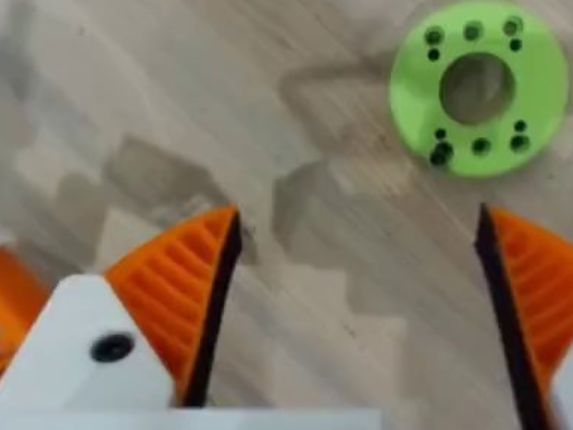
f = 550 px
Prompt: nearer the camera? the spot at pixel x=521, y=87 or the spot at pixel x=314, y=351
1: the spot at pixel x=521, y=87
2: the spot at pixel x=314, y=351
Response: 1

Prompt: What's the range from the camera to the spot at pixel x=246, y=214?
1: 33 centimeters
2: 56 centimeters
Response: 1

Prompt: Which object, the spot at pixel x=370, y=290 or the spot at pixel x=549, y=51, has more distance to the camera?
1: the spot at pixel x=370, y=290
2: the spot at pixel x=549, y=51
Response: 1

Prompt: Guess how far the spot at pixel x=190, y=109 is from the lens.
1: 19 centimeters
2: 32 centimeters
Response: 2

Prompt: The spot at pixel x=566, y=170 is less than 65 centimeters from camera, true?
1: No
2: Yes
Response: 2

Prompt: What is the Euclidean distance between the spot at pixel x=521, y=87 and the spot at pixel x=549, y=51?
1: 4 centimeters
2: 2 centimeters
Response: 2

